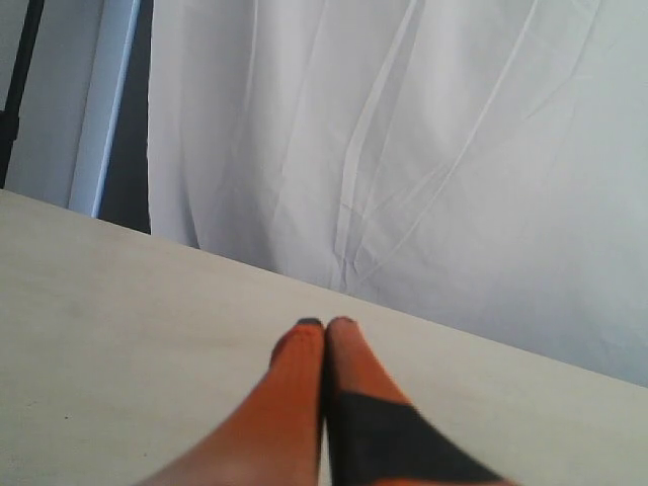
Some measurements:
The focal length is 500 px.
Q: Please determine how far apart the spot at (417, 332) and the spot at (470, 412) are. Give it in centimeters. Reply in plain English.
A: approx 14.5 centimeters
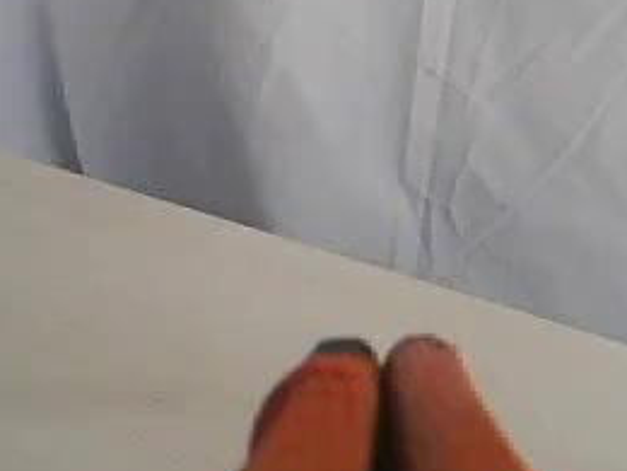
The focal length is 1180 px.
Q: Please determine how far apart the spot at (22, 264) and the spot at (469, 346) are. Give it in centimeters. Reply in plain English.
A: approx 23.8 centimeters
